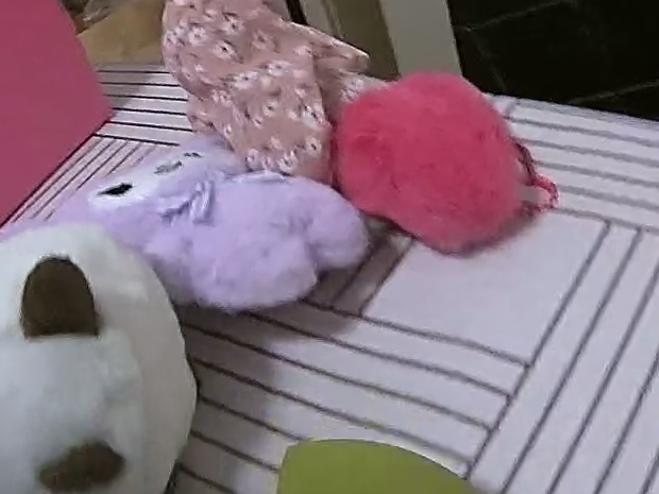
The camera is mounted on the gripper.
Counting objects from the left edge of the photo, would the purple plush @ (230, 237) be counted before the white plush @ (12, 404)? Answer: no
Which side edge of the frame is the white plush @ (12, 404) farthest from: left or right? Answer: right
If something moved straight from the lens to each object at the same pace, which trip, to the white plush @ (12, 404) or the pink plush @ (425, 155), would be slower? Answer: the pink plush
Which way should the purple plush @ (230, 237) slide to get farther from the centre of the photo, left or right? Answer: left
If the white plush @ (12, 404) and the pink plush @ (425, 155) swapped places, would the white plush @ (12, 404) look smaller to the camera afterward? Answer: yes
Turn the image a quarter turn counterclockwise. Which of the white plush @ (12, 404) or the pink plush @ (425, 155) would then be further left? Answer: the pink plush
